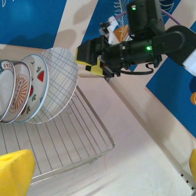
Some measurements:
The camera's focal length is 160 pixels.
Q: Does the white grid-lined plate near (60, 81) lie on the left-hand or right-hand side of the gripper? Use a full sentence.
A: Aligning the TCP with the white grid-lined plate near (60, 81) requires a shift to the left.
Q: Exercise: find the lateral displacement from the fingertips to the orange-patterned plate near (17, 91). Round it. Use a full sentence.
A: The TCP must translate sideways to align with the orange-patterned plate near (17, 91), by 24 centimetres left.
